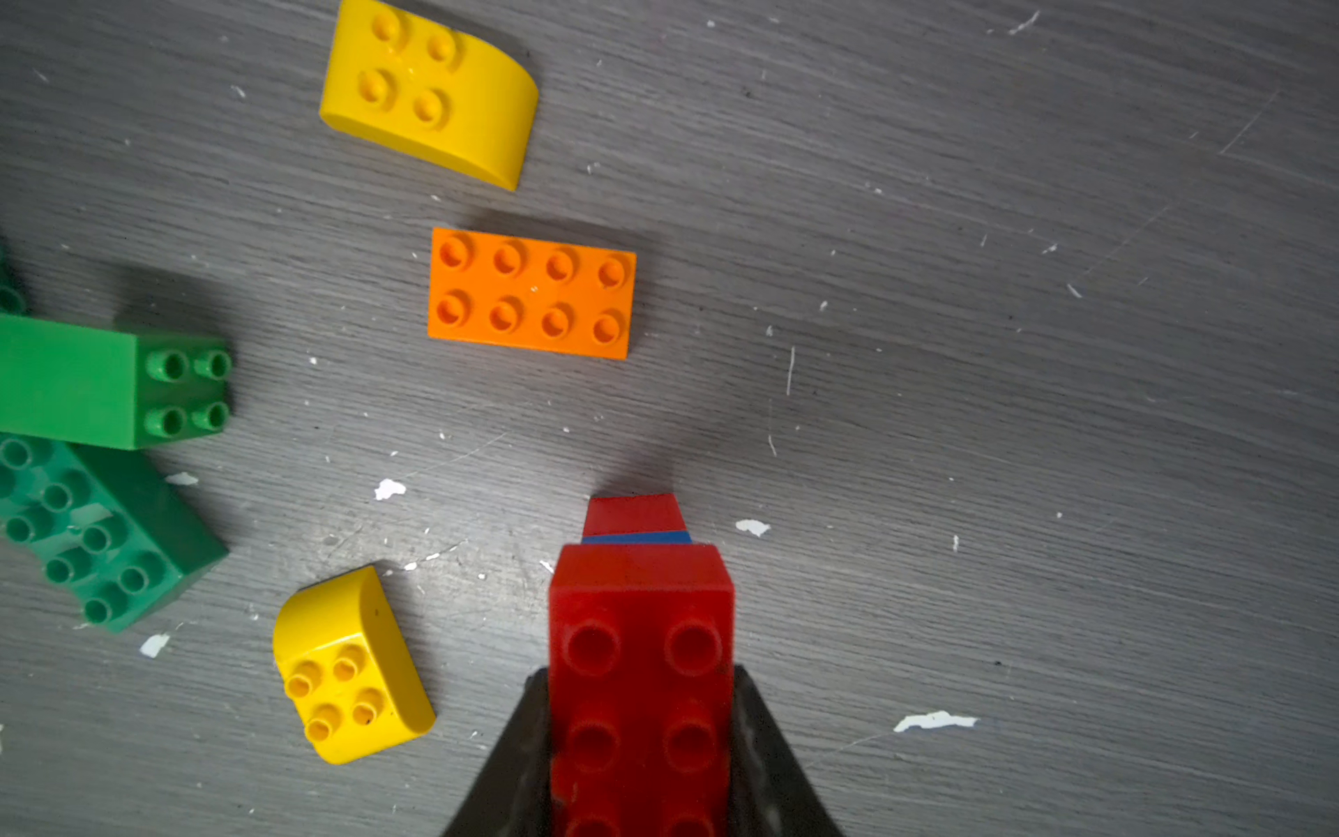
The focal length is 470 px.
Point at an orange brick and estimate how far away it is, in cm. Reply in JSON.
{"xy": [518, 291], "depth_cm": 14.3}
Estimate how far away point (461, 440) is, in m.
0.166
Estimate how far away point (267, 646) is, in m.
0.174
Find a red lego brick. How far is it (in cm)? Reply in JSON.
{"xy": [639, 602], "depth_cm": 7.2}
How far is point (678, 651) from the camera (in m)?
0.073
